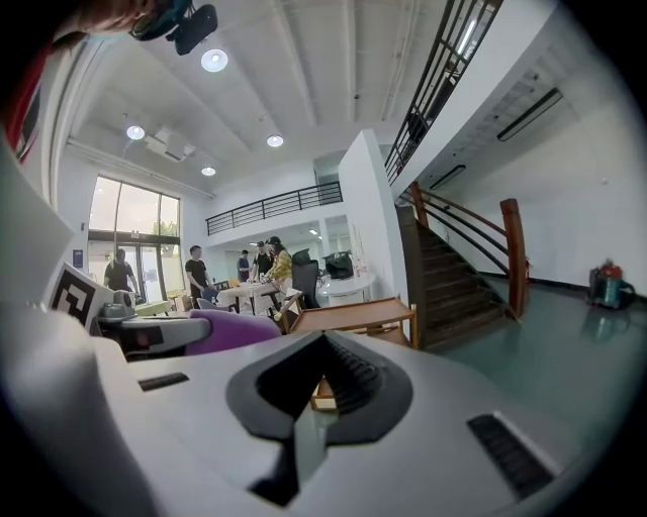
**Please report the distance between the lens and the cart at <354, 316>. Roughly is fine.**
~0.8 metres

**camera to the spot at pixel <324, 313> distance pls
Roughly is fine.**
~0.9 metres

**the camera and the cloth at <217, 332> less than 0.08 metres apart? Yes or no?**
No

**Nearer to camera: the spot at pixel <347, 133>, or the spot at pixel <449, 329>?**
The spot at pixel <449, 329>

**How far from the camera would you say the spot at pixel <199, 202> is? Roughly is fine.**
~5.1 metres

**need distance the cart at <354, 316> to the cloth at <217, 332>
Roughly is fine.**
~0.7 metres

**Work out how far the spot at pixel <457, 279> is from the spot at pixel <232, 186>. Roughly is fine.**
~7.4 metres

